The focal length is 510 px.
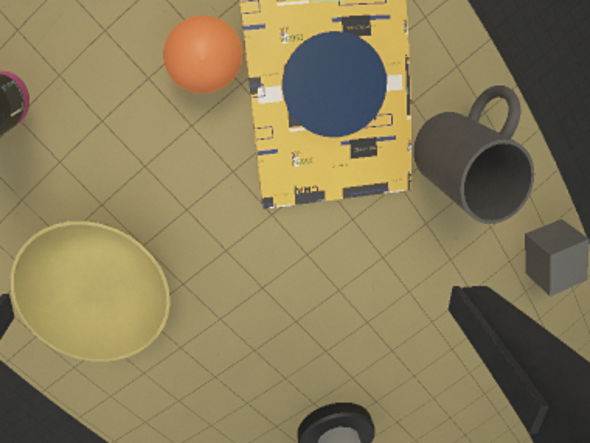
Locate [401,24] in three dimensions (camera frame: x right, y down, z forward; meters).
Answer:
(0.089, -0.158, 0.390)

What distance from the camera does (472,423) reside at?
24.19 inches

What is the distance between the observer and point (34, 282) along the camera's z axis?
41.8 cm

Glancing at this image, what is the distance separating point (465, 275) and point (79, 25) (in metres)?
0.432

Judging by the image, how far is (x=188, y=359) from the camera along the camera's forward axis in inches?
19.65

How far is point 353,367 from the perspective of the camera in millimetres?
536

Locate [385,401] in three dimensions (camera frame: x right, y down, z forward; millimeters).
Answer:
(109, 208, 567)

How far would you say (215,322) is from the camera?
1.593ft

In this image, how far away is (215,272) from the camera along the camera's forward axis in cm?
46.4

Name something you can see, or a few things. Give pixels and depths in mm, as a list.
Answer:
- book (270, 42): 381 mm
- mug (491, 173): 426 mm
- ball (202, 55): 330 mm
- block (556, 257): 462 mm
- bowl (90, 291): 447 mm
- coaster (334, 84): 398 mm

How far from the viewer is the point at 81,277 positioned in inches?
17.32

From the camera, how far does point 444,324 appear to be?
533 mm
